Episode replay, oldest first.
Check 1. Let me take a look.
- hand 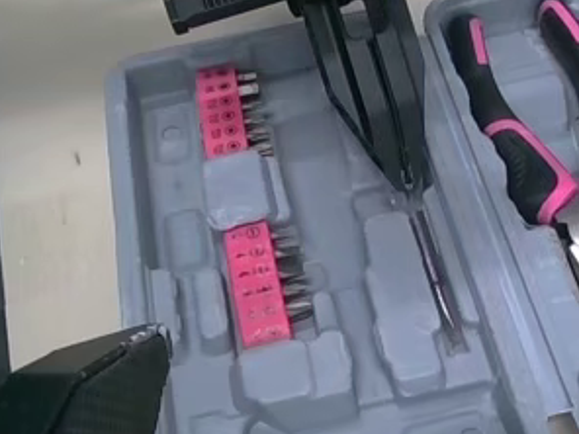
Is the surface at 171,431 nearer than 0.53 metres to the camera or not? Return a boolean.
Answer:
True
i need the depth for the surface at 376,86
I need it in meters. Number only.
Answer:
0.267
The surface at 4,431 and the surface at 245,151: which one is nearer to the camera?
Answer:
surface at 4,431
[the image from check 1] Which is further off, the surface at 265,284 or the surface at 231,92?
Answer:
surface at 231,92
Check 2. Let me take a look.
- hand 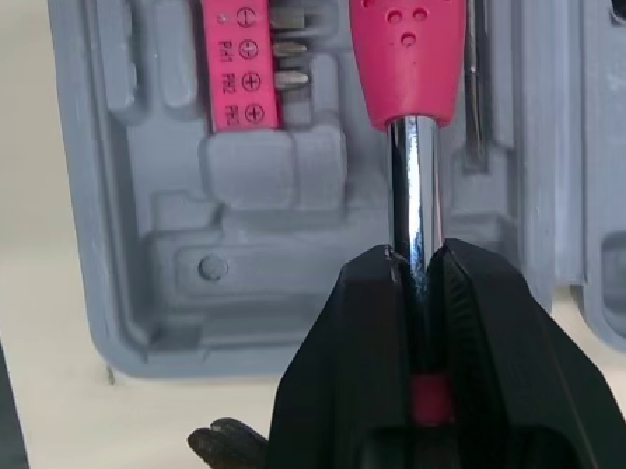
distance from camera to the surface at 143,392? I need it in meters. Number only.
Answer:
0.172
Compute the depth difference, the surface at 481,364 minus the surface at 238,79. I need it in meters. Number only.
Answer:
-0.078
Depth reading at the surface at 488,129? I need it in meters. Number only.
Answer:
0.141
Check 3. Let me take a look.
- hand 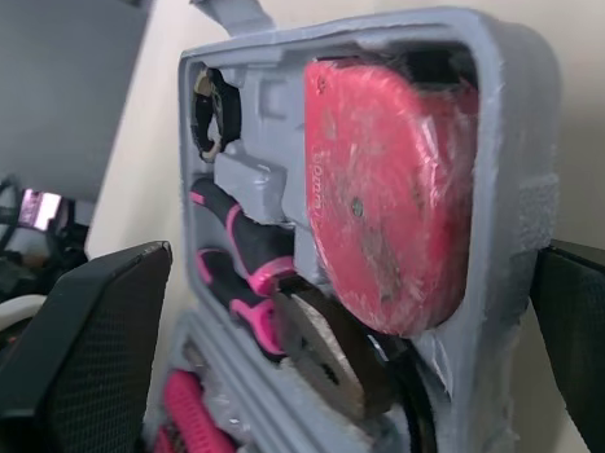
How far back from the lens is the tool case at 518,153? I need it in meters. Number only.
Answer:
0.079
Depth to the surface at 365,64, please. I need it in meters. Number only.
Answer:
0.101
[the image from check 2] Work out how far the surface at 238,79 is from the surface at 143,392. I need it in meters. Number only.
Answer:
0.097
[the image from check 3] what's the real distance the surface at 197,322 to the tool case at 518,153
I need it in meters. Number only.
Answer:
0.174
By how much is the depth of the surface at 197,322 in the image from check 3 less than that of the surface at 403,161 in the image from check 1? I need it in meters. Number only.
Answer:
0.046
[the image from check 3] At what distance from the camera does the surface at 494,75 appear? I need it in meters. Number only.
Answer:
0.073
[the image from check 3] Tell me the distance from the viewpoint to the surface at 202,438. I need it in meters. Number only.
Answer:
0.228
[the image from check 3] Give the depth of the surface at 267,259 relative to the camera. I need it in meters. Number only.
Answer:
0.159
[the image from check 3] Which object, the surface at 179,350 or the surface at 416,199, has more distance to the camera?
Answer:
surface at 179,350
